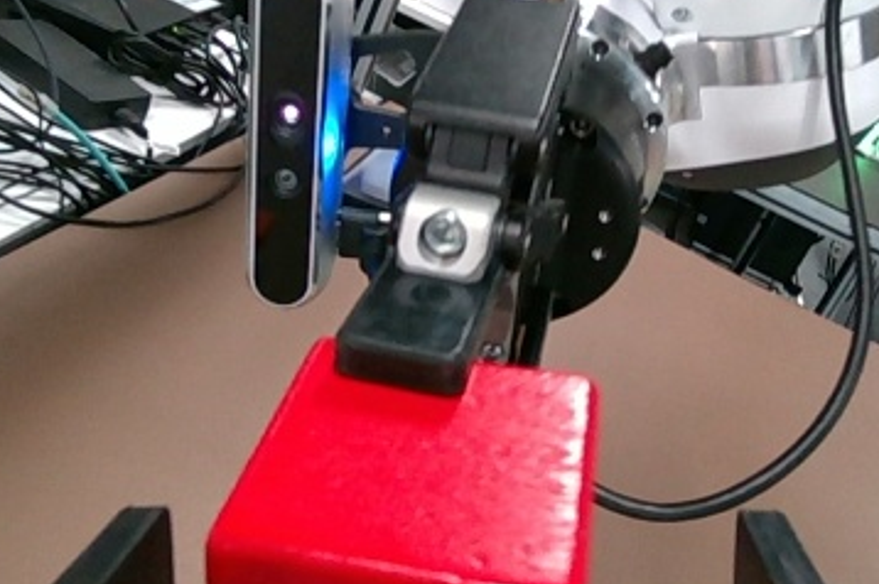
### Need the left-right offset of the block @ column 401, row 565 wrt the fingertips. In cm, please.
0.7 left

